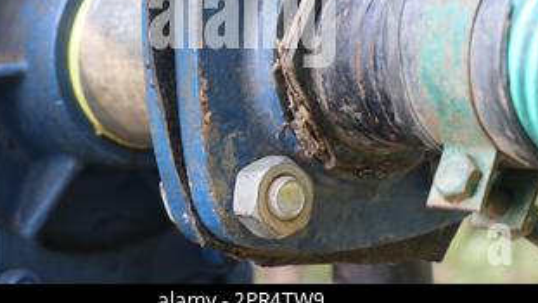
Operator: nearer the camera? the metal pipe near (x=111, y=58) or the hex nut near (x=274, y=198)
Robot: the hex nut
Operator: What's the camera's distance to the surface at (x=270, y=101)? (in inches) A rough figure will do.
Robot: 25 inches
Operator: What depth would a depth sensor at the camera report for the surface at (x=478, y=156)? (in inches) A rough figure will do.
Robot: 23 inches
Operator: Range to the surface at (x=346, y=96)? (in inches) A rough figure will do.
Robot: 25 inches
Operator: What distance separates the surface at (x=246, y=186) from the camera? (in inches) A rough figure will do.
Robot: 25 inches
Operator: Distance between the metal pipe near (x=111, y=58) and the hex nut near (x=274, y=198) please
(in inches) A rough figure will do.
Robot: 5 inches
